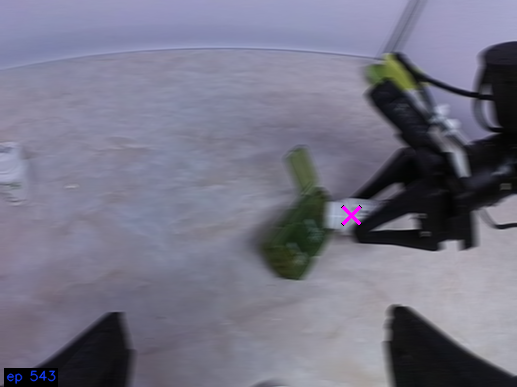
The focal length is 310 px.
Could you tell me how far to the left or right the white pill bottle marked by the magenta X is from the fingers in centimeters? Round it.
right by 8
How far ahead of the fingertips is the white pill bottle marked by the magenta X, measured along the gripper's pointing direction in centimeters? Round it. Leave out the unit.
15
